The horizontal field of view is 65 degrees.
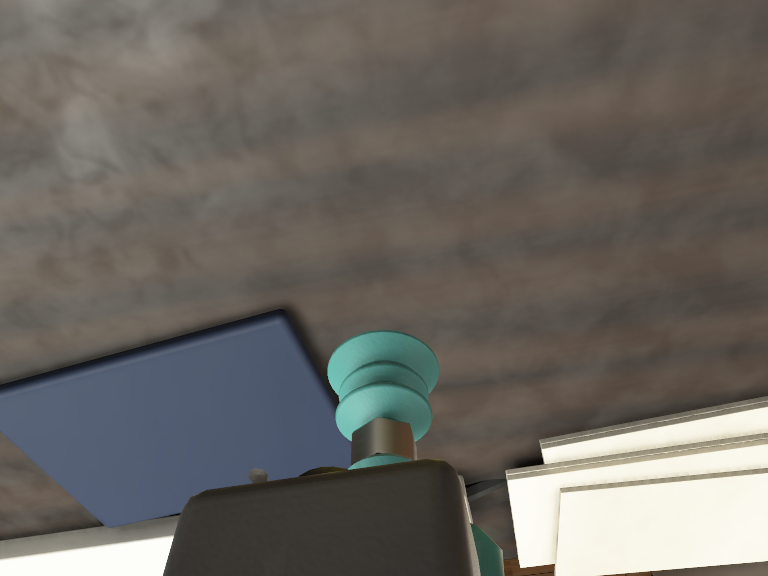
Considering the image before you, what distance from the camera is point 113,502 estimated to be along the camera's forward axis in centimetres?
56.9

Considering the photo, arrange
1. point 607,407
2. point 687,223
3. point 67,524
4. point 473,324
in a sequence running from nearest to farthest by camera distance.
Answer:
point 687,223, point 473,324, point 607,407, point 67,524

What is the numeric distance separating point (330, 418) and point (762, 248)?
0.350m

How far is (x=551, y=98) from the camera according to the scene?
13.97 inches

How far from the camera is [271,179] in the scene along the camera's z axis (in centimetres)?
38.4

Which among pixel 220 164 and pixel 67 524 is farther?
pixel 67 524

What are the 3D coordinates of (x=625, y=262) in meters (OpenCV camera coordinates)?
(0.173, -0.018, 0.428)

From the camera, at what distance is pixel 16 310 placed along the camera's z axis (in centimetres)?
44.5

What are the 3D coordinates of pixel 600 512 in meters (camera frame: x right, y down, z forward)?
(0.205, 0.212, 0.567)

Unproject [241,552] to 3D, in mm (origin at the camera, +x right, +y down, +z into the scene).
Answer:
(-14, 27, 60)

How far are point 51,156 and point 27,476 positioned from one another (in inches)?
13.80

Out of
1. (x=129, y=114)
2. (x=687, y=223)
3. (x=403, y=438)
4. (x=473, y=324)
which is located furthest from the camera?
(x=473, y=324)

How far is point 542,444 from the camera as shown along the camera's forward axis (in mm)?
541

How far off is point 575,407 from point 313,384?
9.00 inches

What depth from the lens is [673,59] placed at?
1.123 ft

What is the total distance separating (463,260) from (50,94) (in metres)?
0.278

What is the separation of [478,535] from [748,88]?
361 mm

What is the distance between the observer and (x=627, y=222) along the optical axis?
16.06 inches

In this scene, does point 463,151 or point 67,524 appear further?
point 67,524

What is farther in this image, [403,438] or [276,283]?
[276,283]

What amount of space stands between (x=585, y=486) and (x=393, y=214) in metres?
0.327

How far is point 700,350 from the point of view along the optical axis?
1.582 ft

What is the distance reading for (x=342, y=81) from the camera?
0.347 meters
